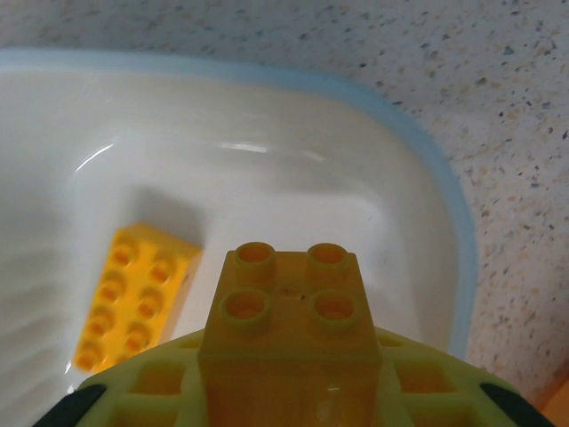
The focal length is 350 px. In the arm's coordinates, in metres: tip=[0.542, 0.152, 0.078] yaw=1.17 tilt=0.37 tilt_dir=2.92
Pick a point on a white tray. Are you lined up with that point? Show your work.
White tray: pixel (293, 187)
Going straight down, the gripper lands at: (291, 346)
Gap right in the picture ≈ -0.002 m
Gap up in the picture ≈ 0.041 m
Picture right, in the arm's axes = (cos(yaw), sin(yaw)) = (cos(1.17), sin(1.17)) = (0.390, 0.921)
Picture up, in the arm's axes = (-sin(yaw), cos(yaw)) = (-0.921, 0.390)
Move = gap right × picture right + gap up × picture up = -0.002 × (0.390, 0.921) + 0.041 × (-0.921, 0.390) = (-0.039, 0.014) m
Goal = tip + move = (0.542, 0.152) + (-0.039, 0.014) = (0.503, 0.166) m
Distance to move = √((-0.039)² + 0.014²) = 0.041 m
Lined up (within 0.02 m)? 0.041 ≥ 0.02, so no
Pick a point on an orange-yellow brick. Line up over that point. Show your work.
Orange-yellow brick: pixel (289, 330)
Going straight down, the gripper lands at: (291, 346)
Gap right in the picture ≈ 0.001 m
Gap up in the picture ≈ 0.013 m
Picture right, in the arm's axes = (cos(yaw), sin(yaw)) = (cos(1.17), sin(1.17)) = (0.390, 0.921)
Picture up, in the arm's axes = (-sin(yaw), cos(yaw)) = (-0.921, 0.390)
Move = gap right × picture right + gap up × picture up = 0.001 × (0.390, 0.921) + 0.013 × (-0.921, 0.390) = (-0.012, 0.006) m
Goal = tip + move = (0.542, 0.152) + (-0.012, 0.006) = (0.530, 0.158) m
Distance to move = √((-0.012)² + 0.006²) = 0.013 m
Lined up to begin with (within 0.02 m)? 0.013 < 0.02, so yes
